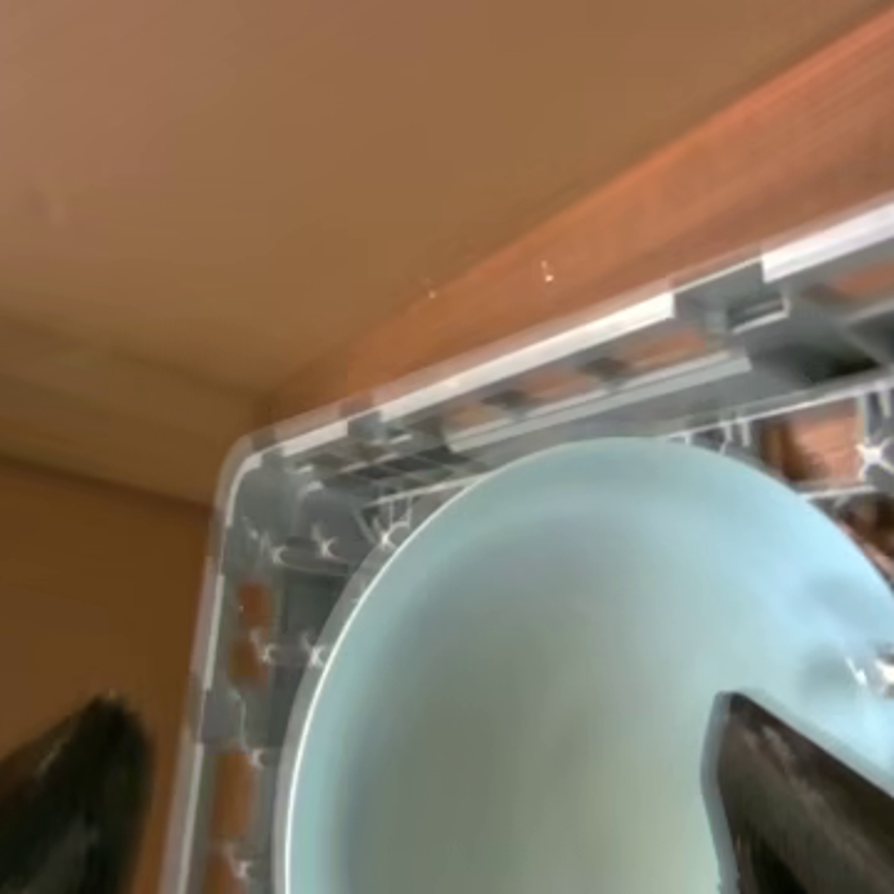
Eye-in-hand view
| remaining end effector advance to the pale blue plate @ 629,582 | 106 millimeters. |
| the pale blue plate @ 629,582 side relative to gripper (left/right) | Right. |
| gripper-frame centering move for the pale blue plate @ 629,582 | Right 53 millimeters, then down 53 millimeters. |
